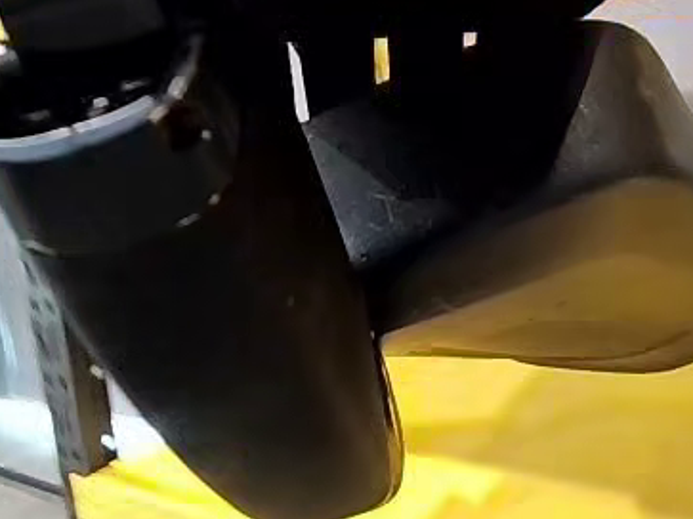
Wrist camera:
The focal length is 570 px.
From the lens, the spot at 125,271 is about 62 mm away.
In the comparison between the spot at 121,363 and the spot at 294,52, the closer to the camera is the spot at 121,363.
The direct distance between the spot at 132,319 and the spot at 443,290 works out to 44 mm.
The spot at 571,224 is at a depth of 82 mm.
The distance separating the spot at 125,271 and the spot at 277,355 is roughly 22 mm.
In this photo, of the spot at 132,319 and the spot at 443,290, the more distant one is the spot at 443,290.
